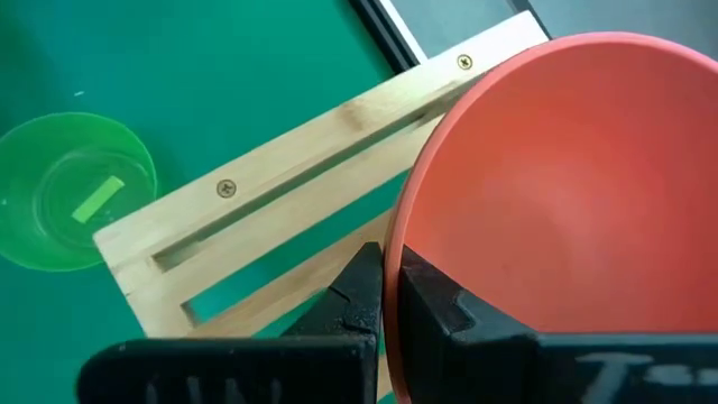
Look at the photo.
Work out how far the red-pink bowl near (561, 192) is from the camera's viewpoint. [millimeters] 142
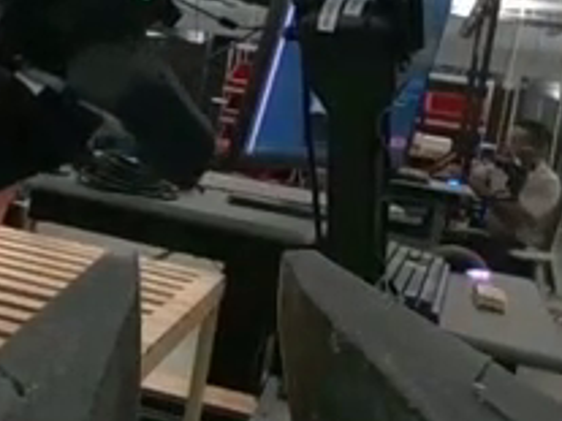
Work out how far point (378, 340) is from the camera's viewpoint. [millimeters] 83
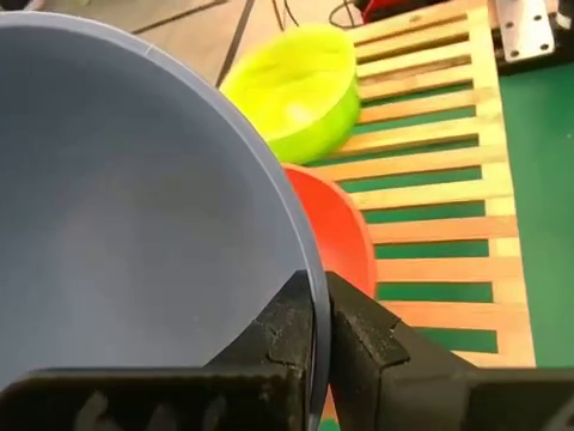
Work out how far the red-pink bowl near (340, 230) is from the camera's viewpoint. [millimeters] 204
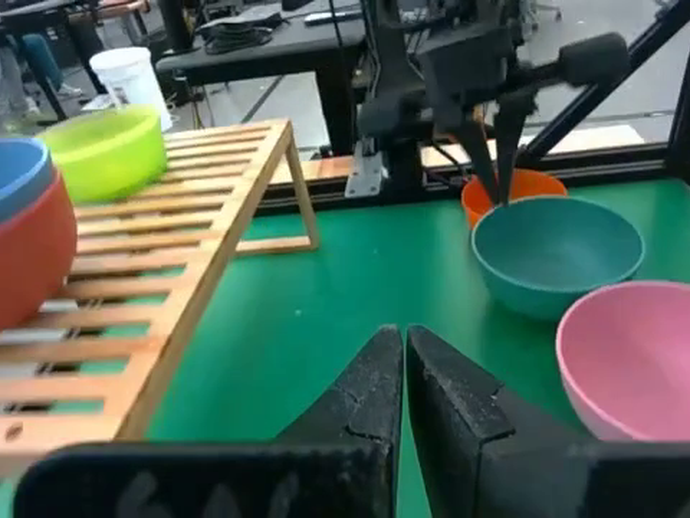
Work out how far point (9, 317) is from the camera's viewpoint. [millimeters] 275
